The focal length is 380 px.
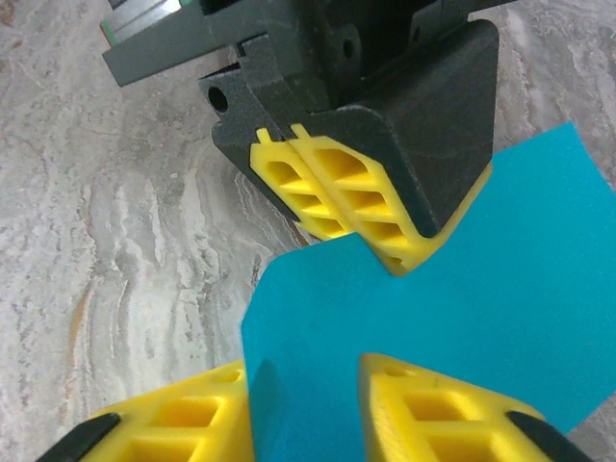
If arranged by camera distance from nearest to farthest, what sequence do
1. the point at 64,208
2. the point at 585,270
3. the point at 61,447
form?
1. the point at 61,447
2. the point at 64,208
3. the point at 585,270

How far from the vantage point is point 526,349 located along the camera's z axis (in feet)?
0.433

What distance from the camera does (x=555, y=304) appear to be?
14.3 centimetres

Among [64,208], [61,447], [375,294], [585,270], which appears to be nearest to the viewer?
[61,447]

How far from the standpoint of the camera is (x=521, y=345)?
132mm

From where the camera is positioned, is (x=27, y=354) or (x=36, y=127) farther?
(x=36, y=127)

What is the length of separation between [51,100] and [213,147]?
0.065 m

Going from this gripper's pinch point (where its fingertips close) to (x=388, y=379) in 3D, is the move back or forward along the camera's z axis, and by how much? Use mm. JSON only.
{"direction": "back", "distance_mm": 18}

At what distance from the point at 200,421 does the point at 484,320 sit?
99mm

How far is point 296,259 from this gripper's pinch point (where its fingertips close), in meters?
0.029

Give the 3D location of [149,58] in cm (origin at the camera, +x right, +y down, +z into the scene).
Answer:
(-3.6, -3.9, 8.4)

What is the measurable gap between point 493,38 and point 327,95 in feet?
0.179

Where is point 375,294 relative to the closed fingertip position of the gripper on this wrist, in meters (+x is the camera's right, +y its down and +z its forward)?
(0.018, -0.017, 0.016)

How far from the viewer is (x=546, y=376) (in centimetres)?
13.2

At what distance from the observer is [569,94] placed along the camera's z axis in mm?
212

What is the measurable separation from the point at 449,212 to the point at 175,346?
92mm

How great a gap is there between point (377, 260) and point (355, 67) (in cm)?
6.2

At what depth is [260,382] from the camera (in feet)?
0.267

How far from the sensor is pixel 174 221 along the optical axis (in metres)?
0.136

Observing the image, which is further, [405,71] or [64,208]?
[64,208]

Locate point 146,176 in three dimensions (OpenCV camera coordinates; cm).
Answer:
(-6.1, -2.1, 14.1)

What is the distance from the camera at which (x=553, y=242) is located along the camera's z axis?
0.503ft

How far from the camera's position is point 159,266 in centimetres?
12.8

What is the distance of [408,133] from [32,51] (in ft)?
0.551

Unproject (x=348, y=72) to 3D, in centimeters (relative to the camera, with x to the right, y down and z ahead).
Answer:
(0.7, -2.6, 6.2)

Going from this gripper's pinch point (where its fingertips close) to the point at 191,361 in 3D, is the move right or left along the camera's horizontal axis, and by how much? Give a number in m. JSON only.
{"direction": "left", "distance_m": 0.038}

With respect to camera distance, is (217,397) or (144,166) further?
(144,166)
